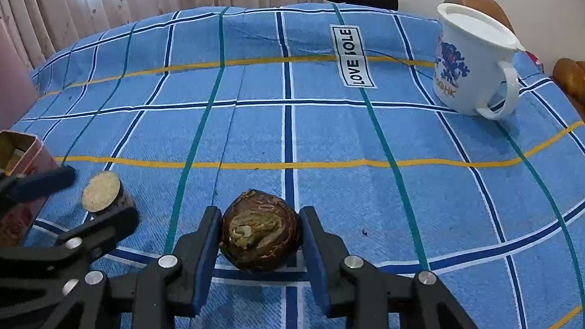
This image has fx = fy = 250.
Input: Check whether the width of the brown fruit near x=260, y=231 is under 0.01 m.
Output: No.
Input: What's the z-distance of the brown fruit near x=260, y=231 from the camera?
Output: 0.100 m.
